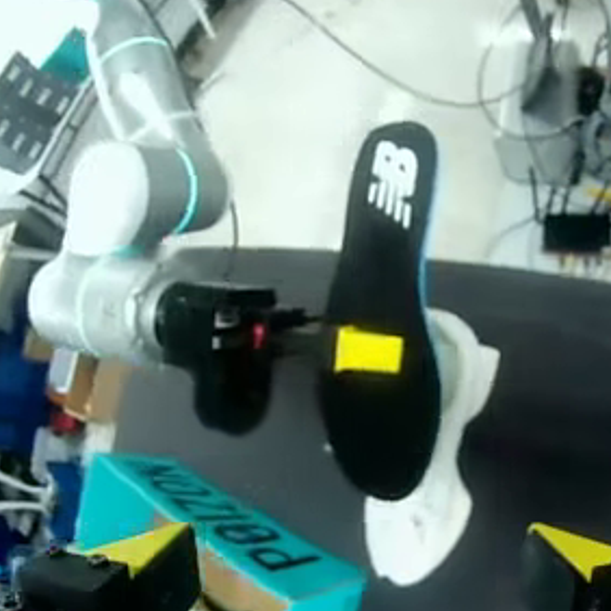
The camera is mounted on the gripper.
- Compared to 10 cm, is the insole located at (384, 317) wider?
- No
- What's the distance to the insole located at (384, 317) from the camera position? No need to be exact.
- Maybe 12 in.
